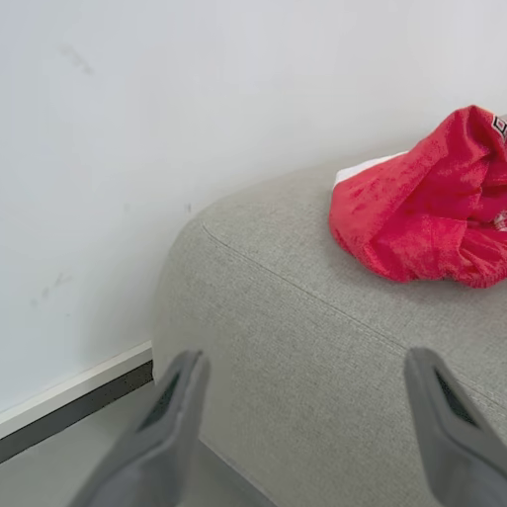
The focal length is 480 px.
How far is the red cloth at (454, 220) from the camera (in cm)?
35.1
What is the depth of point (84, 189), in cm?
49.8
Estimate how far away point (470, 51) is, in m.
1.013
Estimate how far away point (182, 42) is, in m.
0.501
